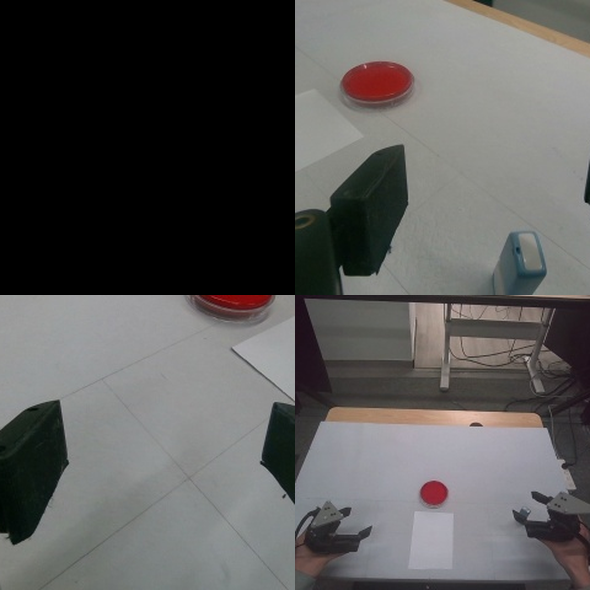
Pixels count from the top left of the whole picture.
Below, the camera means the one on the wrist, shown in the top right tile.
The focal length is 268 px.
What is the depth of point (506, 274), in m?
0.136
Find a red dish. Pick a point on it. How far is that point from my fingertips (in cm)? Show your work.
Where the fingertips would meet: at (493, 167), depth: about 11.2 cm
Red dish: at (378, 84), depth: about 29.4 cm
Ahead = object depth - fingertip depth = 29.4 - 11.2 = 18.2 cm
Right of the fingertips: about -11.3 cm
Down from the fingertips: about -7.9 cm
Total distance = sqrt(ahead^2 + right^2 + down^2) = sqrt(18.2^2 + (-11.3)^2 + (-7.9)^2) = 22.8 cm
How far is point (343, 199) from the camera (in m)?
0.065
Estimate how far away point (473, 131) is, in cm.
26.9
